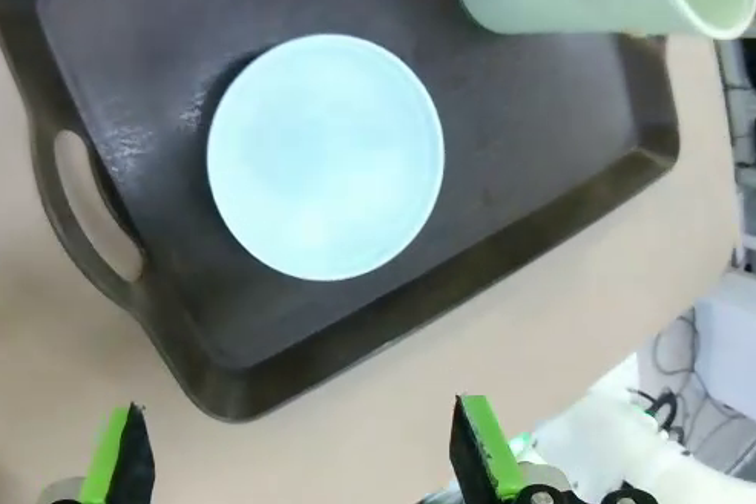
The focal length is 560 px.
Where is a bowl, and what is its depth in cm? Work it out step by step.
Pixel: (324, 157)
Endpoints: (239, 242), (412, 70)
Size in the image = sqrt((412 - 239)^2 + (242 - 70)^2) = 244 px
Actual size: about 11.4 cm
Distance from the camera = focal length * actual size / size in the image = 560 * 11.4 / 244 = 26.2 cm
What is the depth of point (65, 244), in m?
0.240
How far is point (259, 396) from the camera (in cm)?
31.2
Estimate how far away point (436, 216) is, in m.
0.340
